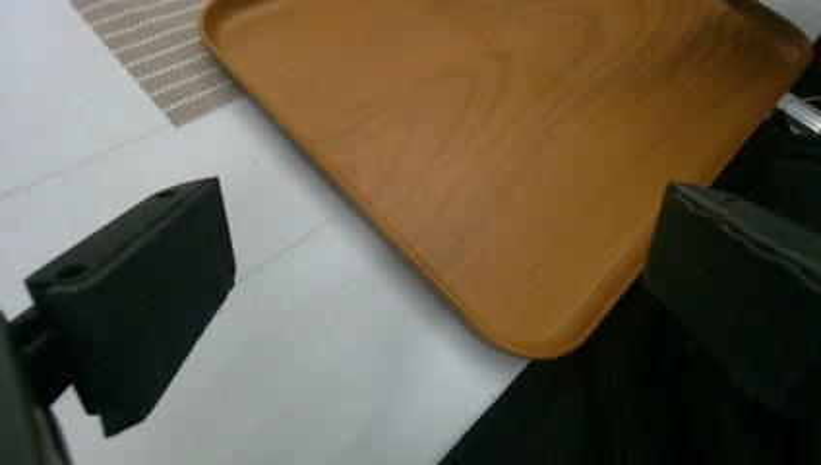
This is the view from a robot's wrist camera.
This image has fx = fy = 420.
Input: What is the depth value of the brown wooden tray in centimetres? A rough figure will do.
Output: 23
